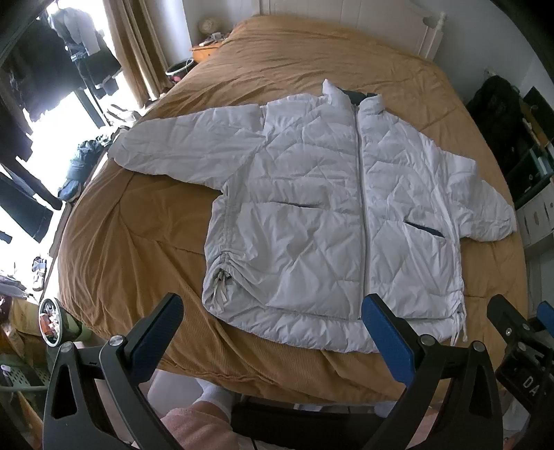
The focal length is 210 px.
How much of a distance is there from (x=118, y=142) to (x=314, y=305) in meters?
0.757

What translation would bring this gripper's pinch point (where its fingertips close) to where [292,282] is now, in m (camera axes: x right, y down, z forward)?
(0.030, 0.053, 0.211)

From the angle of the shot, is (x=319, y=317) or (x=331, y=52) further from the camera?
(x=331, y=52)

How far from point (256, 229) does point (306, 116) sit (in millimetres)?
380

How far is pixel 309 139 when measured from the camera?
50.8 cm

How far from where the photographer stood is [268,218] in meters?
0.399

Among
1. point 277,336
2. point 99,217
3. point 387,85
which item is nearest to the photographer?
point 277,336

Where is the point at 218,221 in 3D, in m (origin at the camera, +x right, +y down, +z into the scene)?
(-0.106, -0.014, 0.396)

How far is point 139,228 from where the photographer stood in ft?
1.386

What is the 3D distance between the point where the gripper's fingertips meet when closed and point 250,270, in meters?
0.231

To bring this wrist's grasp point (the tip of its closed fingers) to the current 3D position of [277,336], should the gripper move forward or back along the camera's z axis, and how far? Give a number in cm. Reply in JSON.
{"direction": "forward", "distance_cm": 17.8}

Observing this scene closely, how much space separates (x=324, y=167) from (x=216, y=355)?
17.55 inches

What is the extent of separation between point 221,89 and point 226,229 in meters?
0.606

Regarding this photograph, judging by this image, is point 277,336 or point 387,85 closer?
point 277,336

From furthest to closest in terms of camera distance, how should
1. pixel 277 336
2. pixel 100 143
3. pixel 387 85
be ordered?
pixel 100 143
pixel 387 85
pixel 277 336

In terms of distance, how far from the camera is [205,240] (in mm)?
407

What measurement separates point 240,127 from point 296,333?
1.663 ft

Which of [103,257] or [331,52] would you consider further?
[331,52]

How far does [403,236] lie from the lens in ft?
1.258

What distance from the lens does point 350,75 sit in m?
0.733

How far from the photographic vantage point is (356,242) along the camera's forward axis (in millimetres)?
378

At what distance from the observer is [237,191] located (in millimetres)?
430

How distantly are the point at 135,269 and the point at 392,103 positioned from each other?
1.000m

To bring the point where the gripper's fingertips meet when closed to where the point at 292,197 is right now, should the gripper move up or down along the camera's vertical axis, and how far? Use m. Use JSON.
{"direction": "up", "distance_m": 0.099}

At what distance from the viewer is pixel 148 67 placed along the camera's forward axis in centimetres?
174.4

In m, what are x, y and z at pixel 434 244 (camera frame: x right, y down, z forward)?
(0.339, 0.034, 0.361)

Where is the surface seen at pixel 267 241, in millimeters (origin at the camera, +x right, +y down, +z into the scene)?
(-12, 21, 379)
